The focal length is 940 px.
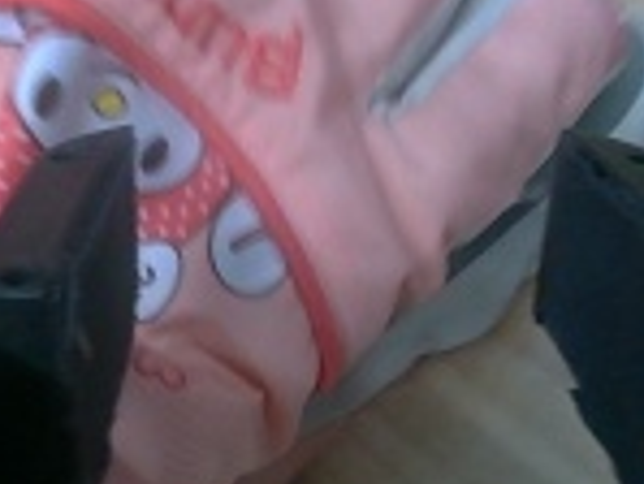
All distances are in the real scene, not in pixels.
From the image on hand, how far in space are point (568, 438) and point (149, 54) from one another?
0.328 feet

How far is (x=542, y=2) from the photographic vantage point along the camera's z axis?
14.1 cm

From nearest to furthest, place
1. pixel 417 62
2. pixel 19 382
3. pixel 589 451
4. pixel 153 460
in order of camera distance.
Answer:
1. pixel 19 382
2. pixel 153 460
3. pixel 417 62
4. pixel 589 451

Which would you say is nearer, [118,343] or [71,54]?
[118,343]

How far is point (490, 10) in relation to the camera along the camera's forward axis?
0.140m

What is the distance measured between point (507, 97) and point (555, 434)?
6.3 centimetres

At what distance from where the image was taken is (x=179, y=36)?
0.371 ft

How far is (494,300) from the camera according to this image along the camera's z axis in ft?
0.534

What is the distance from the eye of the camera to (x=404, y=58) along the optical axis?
0.428 ft

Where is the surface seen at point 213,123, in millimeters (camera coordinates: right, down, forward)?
(-13, -15, 114)

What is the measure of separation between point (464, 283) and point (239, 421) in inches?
2.14

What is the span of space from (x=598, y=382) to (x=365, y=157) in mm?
43

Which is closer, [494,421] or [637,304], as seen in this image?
[637,304]

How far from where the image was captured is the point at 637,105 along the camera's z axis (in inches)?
6.48

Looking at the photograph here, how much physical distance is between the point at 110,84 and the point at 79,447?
54 mm

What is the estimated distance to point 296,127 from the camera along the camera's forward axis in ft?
0.383

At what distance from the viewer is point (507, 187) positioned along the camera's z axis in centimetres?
13.8

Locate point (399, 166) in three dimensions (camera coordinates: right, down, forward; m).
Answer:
(0.010, -0.010, 0.125)

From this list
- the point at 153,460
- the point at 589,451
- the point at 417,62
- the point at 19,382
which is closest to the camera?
the point at 19,382

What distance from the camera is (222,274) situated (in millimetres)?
115

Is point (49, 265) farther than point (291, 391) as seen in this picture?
No

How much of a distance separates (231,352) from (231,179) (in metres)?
0.021

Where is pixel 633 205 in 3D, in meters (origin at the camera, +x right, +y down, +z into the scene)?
(0.029, -0.004, 0.089)
